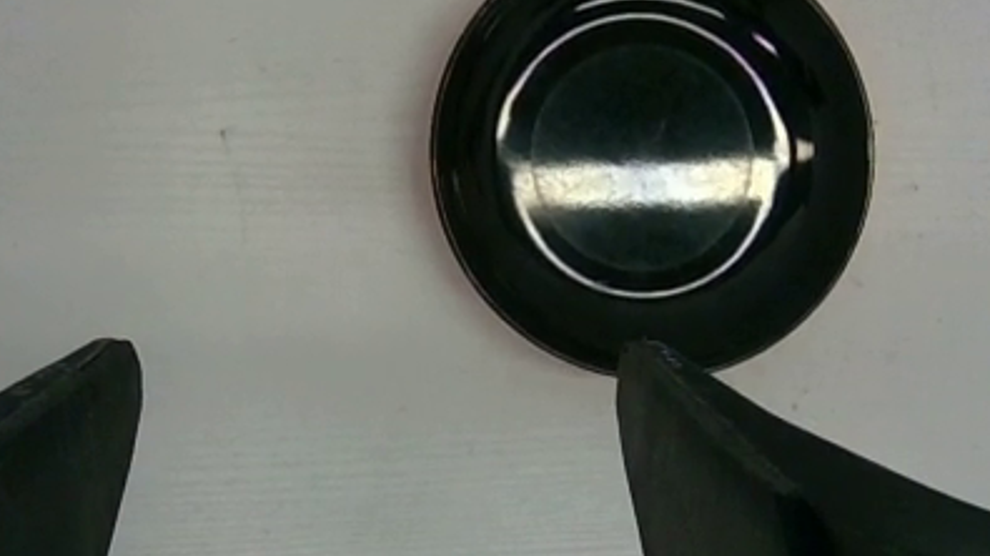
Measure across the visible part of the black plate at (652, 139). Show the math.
Physical size ≈ 14.7 cm
Edge pixels: (432, 149), (870, 149)
Apparent size = 870 - 432 = 438 px
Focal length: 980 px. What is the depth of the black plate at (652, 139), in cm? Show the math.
Depth = focal length · physical size / apparent size = 980 · 14.7 / 438 = 32.9 cm
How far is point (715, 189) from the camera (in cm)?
33.1
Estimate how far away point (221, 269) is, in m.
0.339
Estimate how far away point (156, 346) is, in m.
0.339
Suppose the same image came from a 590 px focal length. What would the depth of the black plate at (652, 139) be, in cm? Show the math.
Depth = focal length · physical size / apparent size = 590 · 14.7 / 438 = 19.8 cm
